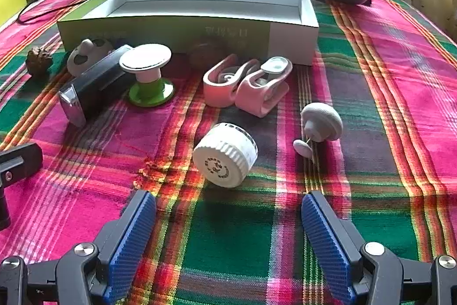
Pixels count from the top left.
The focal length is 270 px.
toward the box at pixel column 185, row 25, the camera-relative depth direction for the white cap at pixel column 225, row 155: farther
Vertical direction of the white cap at pixel column 225, row 155 from the box at pixel column 185, row 25 in the frame: down
